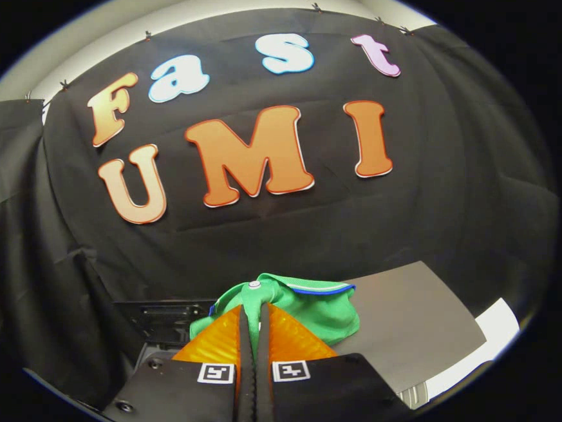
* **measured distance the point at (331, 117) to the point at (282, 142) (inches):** 8
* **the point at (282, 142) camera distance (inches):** 25
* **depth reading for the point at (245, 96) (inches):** 23
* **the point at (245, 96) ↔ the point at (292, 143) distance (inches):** 10
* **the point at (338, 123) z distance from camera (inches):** 25
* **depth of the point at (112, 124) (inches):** 22
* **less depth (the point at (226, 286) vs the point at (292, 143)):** point at (292, 143)
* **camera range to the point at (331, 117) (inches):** 24
